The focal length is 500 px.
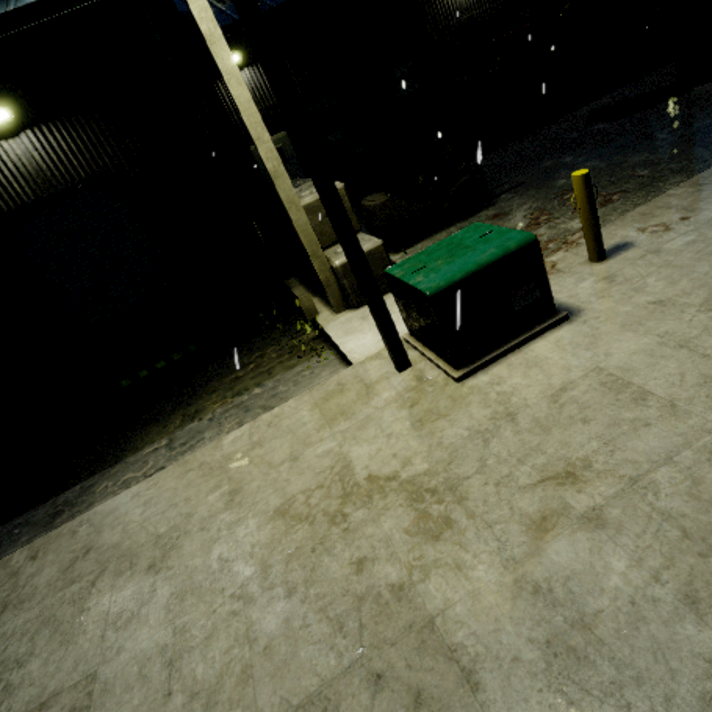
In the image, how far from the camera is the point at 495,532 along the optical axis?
3.65m

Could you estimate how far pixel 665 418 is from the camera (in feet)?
12.6

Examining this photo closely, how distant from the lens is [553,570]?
10.6 feet

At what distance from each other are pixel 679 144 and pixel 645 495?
8734 mm

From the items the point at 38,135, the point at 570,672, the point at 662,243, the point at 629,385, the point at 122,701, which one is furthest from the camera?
the point at 38,135

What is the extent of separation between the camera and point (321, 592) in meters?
3.86

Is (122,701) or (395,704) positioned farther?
(122,701)

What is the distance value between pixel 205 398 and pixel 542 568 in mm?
7520

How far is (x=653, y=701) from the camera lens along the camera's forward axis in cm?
247

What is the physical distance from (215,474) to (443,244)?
12.4 ft

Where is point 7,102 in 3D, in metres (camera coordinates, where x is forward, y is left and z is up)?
(11.44, 7.86, 5.74)

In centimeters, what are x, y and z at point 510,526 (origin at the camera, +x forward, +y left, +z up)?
(364, -113, -123)

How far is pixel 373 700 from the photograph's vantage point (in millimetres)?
3050

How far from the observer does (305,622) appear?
370 cm

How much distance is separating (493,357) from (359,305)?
3898 mm

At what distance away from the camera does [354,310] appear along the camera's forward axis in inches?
354

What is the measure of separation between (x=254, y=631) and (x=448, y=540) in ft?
5.21

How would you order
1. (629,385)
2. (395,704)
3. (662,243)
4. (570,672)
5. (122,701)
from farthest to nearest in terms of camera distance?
(662,243) > (629,385) > (122,701) > (395,704) > (570,672)

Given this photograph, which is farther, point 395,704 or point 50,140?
point 50,140

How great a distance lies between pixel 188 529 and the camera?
5.18 meters

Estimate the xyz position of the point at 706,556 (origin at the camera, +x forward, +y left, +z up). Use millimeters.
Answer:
(2912, -2069, -1178)

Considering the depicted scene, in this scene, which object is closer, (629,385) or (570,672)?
(570,672)

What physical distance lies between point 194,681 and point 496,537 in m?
2.38
